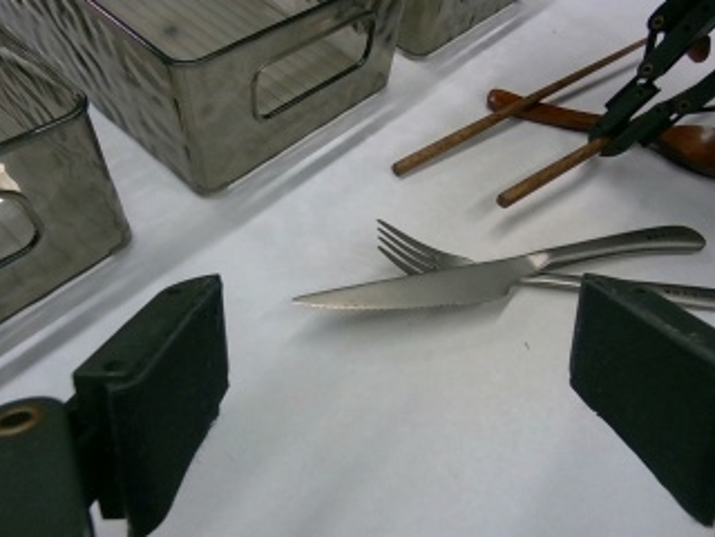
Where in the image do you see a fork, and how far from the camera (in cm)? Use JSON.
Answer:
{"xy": [414, 247], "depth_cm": 23.8}

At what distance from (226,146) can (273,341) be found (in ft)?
0.311

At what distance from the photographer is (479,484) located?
7.33 inches

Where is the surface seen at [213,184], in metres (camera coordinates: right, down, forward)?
(-0.072, -0.042, 0.242)

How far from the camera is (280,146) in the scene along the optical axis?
0.861 feet

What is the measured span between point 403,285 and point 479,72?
200 millimetres

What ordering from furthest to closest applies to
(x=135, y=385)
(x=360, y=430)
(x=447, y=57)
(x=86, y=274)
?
(x=447, y=57), (x=86, y=274), (x=360, y=430), (x=135, y=385)

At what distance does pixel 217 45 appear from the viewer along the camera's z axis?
1.029ft

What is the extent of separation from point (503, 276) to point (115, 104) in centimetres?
21.5

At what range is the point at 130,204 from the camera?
0.782 feet

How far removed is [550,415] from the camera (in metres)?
0.205

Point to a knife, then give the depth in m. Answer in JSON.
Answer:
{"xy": [470, 278], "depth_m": 0.225}

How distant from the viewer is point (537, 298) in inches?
9.34

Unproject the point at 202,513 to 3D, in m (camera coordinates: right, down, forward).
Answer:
(-0.054, 0.086, 0.169)

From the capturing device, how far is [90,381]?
0.214 ft

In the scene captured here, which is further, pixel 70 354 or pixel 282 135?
pixel 282 135

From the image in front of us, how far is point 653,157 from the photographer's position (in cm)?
31.1

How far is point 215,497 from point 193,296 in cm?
11.5

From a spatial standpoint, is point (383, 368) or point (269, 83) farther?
point (269, 83)
